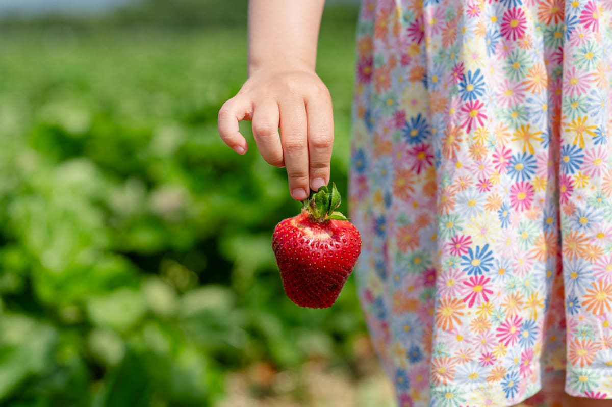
The ripe red strawberry near [315, 250] is roughly 46 millimeters across.
The estimated length of the ripe red strawberry near [315, 250] is 65 millimeters.
